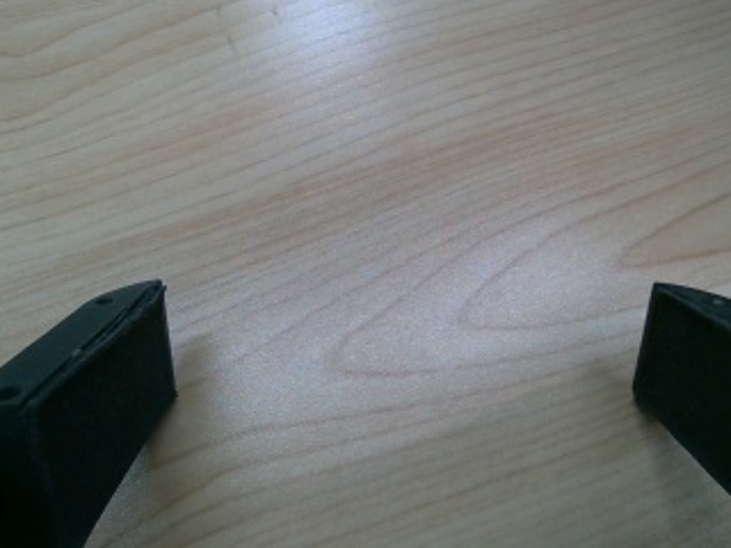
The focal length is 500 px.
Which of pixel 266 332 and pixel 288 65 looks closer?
pixel 266 332

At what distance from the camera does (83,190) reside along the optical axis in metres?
0.12

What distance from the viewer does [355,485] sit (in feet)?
0.30

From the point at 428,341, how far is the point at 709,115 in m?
0.10

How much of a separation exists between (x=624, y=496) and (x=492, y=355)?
0.03 meters

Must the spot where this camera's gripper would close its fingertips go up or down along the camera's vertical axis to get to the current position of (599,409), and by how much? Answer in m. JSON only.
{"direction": "down", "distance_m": 0.019}

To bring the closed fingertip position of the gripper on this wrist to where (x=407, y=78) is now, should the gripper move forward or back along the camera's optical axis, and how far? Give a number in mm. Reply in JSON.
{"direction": "forward", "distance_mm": 22}

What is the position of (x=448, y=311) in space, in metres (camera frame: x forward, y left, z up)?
(0.105, -0.018, -0.008)

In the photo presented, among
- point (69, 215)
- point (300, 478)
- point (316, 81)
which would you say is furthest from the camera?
point (316, 81)

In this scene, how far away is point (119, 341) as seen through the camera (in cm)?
6.9

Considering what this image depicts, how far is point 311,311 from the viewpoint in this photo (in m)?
0.10

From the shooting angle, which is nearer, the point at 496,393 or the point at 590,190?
the point at 496,393

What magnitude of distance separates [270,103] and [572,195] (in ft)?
0.26

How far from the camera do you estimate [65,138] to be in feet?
0.41

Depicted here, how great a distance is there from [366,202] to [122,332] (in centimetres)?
6.4

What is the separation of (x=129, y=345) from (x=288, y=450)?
3.7cm

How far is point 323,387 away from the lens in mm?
98

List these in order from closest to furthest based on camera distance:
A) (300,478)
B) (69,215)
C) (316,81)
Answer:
(300,478) < (69,215) < (316,81)

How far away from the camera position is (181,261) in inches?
4.31

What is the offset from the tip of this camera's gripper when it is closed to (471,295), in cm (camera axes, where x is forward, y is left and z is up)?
(-0.7, -1.5, 0.3)

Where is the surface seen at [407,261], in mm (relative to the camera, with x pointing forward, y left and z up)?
(110, -9, 3)

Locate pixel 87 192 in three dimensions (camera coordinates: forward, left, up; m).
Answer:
(0.117, 0.067, 0.019)

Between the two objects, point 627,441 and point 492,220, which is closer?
point 627,441

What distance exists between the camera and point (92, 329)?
0.07 m

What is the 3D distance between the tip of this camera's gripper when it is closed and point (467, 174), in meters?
0.04

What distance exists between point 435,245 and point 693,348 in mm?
54

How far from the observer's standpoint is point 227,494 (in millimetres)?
89
